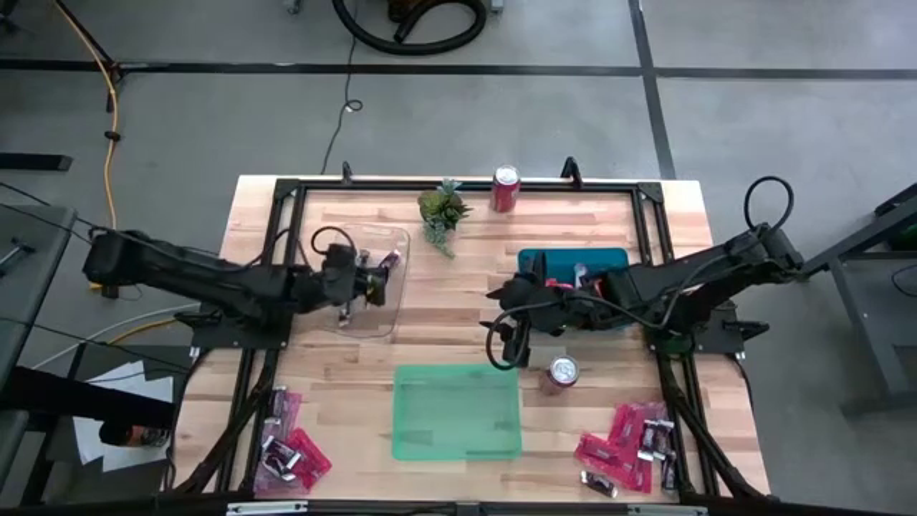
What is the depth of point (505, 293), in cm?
70.2
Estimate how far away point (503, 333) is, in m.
0.73
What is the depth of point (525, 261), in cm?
76.5
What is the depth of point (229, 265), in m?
0.77
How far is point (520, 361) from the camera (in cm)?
71.1
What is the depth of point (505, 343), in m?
0.72
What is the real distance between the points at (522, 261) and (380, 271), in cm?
34.6
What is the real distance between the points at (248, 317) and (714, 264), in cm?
81.9
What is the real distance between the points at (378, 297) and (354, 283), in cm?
6.7
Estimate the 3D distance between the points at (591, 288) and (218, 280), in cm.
59.6
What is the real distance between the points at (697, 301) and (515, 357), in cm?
40.1
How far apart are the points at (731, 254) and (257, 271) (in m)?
0.75
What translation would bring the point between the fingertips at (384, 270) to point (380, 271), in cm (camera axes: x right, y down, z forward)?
-0.6, 0.3, -2.1
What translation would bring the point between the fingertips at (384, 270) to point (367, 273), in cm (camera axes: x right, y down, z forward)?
-2.3, 0.4, -7.3
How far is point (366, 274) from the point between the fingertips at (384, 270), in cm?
8.1
